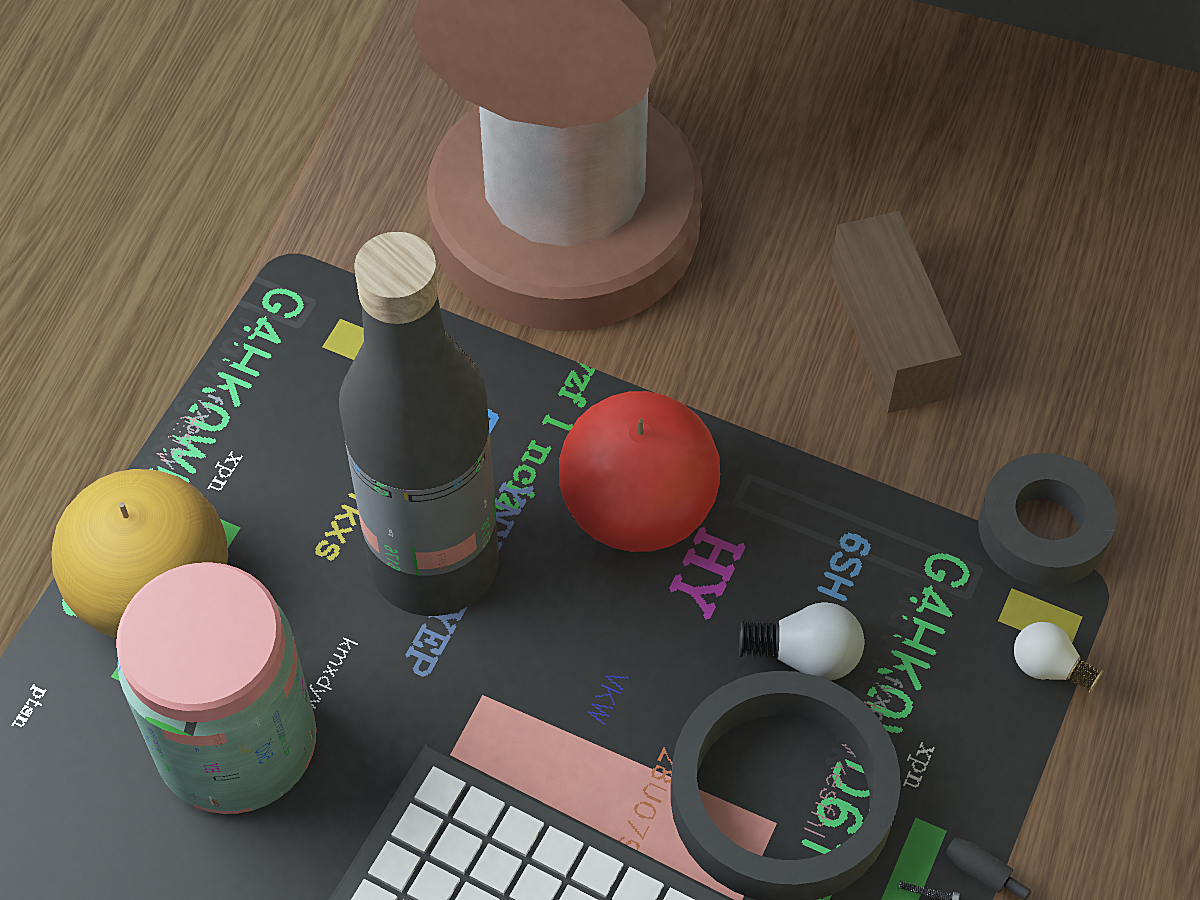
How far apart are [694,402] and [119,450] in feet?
3.367

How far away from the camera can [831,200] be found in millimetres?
1117

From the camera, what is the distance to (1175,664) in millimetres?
985

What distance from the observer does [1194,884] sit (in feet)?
3.058

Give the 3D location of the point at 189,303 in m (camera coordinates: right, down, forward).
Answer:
(-0.383, -0.137, 2.046)

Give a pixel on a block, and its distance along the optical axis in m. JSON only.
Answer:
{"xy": [894, 312], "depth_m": 1.036}

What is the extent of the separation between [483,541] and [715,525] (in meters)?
0.119

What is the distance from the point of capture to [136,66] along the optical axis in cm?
219.3

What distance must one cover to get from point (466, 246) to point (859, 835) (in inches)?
13.47

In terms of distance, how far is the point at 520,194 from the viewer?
103.4cm

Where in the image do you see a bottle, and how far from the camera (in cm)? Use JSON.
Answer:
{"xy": [417, 438], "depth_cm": 87.0}

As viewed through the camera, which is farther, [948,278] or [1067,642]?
[948,278]

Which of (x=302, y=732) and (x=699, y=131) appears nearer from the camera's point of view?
(x=302, y=732)

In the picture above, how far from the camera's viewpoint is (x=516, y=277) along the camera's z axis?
104.9 centimetres

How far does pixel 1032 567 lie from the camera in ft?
3.254

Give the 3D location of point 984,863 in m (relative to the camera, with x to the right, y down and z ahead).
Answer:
(0.162, 0.174, 0.924)

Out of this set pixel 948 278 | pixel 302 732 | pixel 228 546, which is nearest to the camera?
pixel 302 732

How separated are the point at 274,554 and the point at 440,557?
103 mm

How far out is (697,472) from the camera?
0.970 m
